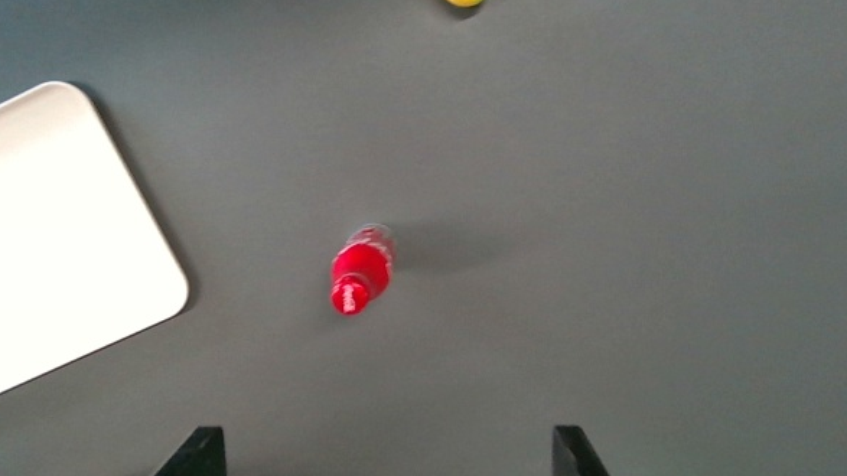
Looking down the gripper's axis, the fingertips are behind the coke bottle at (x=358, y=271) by 0.284 m.
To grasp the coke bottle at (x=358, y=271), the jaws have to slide left.
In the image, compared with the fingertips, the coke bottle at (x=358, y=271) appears higher.
